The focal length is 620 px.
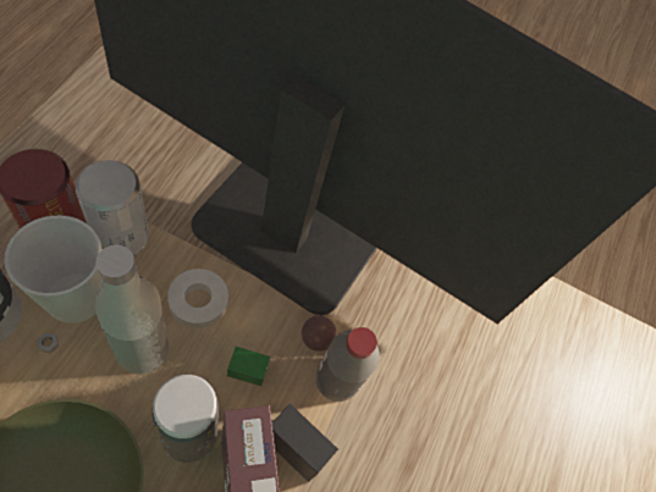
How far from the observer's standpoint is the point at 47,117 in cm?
85.1

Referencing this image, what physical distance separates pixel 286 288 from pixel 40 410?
0.300 m

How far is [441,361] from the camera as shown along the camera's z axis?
781mm

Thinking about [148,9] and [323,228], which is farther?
[323,228]

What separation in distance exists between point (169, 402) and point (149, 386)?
0.512ft

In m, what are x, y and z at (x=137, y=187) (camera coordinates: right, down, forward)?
(-0.208, -0.064, 0.688)

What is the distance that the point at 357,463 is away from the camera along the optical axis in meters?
0.707

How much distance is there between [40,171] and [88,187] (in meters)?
0.060

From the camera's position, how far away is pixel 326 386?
70.6 cm

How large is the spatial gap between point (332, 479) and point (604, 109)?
1.575ft

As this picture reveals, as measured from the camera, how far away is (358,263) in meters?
0.815

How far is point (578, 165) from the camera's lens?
1.596 feet

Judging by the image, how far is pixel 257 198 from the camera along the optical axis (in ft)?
2.740

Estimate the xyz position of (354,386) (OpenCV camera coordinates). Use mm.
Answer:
(29, 153, 678)

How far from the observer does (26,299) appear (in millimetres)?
733

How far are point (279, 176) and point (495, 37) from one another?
31.0 centimetres

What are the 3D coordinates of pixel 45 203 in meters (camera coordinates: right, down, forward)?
(-0.302, -0.046, 0.678)

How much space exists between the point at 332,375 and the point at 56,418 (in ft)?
0.959

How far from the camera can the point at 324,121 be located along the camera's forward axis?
57.7 centimetres
